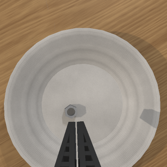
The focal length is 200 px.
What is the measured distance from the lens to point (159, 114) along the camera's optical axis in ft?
0.696

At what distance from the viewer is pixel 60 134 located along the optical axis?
21.8cm

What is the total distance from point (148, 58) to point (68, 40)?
0.316 feet

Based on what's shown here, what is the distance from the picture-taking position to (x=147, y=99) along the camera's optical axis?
0.216 m

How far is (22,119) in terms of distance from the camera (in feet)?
0.664

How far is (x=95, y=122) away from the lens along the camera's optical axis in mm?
222

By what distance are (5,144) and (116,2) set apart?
7.97 inches

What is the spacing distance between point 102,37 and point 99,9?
42 mm

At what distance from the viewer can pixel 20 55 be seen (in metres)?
0.216

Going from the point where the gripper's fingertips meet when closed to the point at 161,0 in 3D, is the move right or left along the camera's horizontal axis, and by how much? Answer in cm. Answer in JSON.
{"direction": "right", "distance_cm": 9.8}

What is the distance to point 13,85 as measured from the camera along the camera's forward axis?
0.643ft

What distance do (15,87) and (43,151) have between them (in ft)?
0.239

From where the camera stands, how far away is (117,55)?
0.214 metres

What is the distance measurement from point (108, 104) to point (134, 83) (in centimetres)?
3.6

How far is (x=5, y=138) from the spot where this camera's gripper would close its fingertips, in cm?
10.1

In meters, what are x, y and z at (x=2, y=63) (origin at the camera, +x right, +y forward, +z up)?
(-0.088, 0.214, 0.022)

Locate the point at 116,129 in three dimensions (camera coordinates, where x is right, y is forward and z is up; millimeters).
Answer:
(38, 224, -51)

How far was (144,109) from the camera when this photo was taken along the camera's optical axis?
0.712ft

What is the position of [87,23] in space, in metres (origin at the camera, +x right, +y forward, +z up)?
(0.004, 0.224, 0.068)

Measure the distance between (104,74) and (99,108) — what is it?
39mm
